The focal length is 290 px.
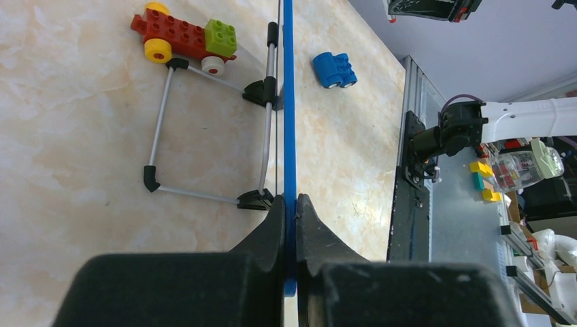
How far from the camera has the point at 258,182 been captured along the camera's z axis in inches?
14.56

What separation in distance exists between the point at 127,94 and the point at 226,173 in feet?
0.429

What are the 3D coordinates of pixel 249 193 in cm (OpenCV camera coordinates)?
(-5.2, 3.6, 34.9)

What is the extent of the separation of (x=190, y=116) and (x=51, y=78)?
12.7cm

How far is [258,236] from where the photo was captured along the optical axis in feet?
0.301

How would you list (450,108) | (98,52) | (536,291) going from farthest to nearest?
(536,291) > (450,108) > (98,52)

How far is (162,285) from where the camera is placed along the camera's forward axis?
0.032 metres

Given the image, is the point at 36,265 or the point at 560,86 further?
the point at 560,86

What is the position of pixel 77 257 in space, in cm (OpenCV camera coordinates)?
(-17.4, 7.6, 23.4)

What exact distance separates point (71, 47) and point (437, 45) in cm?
80.9

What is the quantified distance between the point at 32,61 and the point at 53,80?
20 mm

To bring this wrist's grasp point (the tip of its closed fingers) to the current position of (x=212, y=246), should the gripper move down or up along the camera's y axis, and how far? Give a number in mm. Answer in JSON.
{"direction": "down", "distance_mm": 68}

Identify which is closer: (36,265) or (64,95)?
(36,265)

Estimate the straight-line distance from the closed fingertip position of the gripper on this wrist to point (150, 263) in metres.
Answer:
0.117

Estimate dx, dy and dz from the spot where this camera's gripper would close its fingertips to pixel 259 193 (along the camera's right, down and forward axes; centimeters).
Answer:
(-4.1, 1.6, 20.5)

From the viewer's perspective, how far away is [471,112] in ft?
1.816

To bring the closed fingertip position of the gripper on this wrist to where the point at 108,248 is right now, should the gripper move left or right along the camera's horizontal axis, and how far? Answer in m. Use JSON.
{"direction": "left", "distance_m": 0.158}

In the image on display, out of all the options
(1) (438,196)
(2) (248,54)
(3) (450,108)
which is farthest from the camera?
(1) (438,196)

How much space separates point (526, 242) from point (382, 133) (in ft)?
2.276

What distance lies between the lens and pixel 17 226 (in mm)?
218

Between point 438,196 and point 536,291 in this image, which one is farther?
point 536,291

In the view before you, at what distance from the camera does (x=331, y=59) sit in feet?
1.642

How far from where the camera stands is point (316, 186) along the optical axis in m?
0.435

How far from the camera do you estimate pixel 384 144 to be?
59.6 centimetres

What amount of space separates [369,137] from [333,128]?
4.14 inches

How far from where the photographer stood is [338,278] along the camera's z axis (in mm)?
33

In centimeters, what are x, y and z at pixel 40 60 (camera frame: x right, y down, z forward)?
(-22.4, -9.1, 25.8)
